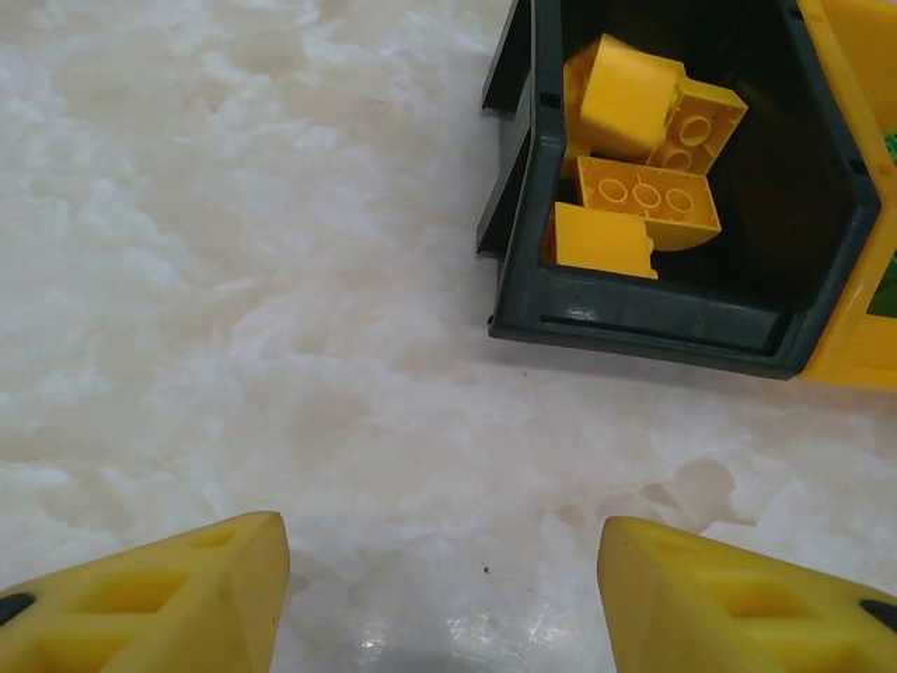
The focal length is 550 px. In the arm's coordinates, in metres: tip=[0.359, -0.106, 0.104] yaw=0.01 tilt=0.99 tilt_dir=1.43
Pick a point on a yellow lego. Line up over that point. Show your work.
Yellow lego: at (674, 202)
Going straight down, the gripper lands at: (374, 592)
Gap right in the image ≈ 0.117 m
Gap up in the image ≈ 0.156 m
Image right, in the arm's axes = (cos(yaw), sin(yaw)) = (cos(0.01), sin(0.01)) = (1.000, 0.010)
Image up, in the arm's axes = (-sin(yaw), cos(yaw)) = (-0.010, 1.000)
Move = gap right · image right + gap up · image up = 0.117 · (1.000, 0.010) + 0.156 · (-0.010, 1.000) = (0.115, 0.157) m
New position = tip + move = (0.359, -0.106) + (0.115, 0.157) = (0.474, 0.051) m
Distance to move = √(0.115² + 0.157²) = 0.195 m
Lined up already (within 0.02 m)? 0.195 ≥ 0.02, so no
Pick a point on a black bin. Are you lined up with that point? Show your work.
Black bin: at (743, 302)
Going straight down, the gripper lands at: (374, 592)
Gap right in the image ≈ 0.120 m
Gap up in the image ≈ 0.094 m
Image right, in the arm's axes = (cos(yaw), sin(yaw)) = (cos(0.01), sin(0.01)) = (1.000, 0.010)
Image up, in the arm's axes = (-sin(yaw), cos(yaw)) = (-0.010, 1.000)
Move = gap right · image right + gap up · image up = 0.120 · (1.000, 0.010) + 0.094 · (-0.010, 1.000) = (0.119, 0.095) m
New position = tip + move = (0.359, -0.106) + (0.119, 0.095) = (0.478, -0.011) m
Distance to move = √(0.119² + 0.095²) = 0.152 m
Lined up (within 0.02 m)? 0.152 ≥ 0.02, so no
